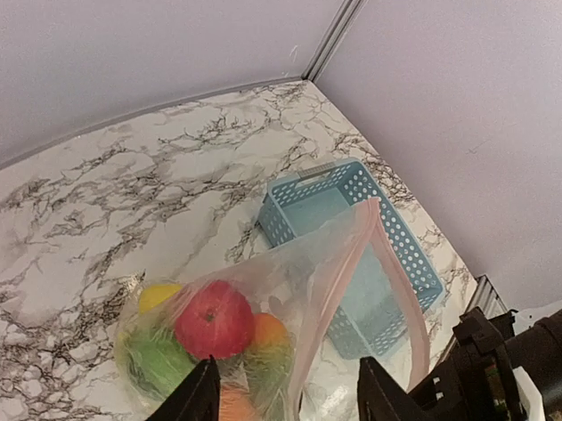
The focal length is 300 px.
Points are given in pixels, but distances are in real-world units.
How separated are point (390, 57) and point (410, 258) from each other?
18.53 inches

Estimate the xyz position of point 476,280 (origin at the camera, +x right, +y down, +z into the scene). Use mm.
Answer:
(501, 179, 646)

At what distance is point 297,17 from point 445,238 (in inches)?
24.56

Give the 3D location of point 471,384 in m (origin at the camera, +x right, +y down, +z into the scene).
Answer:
(0.090, 0.082, 0.106)

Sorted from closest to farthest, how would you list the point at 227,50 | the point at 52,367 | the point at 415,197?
the point at 52,367, the point at 227,50, the point at 415,197

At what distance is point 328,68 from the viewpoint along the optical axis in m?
0.764

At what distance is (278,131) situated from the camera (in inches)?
24.22

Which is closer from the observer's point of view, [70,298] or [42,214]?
[70,298]

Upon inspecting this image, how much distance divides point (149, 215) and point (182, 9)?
1.117 ft

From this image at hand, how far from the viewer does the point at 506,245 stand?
0.575m

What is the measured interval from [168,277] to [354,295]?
0.294 metres

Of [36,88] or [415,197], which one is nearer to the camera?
[36,88]

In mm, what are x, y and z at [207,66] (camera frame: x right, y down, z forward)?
(-151, -293, 552)

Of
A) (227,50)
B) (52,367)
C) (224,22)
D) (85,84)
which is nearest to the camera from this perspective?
(52,367)

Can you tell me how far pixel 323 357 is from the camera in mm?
403

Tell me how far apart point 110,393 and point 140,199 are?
28.0 cm

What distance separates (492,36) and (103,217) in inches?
30.59

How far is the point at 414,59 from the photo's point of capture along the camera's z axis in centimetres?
58.4

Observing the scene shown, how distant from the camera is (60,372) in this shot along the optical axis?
10.36 inches

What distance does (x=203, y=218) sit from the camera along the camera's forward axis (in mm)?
450

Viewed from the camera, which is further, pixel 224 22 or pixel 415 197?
pixel 415 197

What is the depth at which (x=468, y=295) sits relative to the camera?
1.937ft

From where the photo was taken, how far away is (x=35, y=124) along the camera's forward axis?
371mm
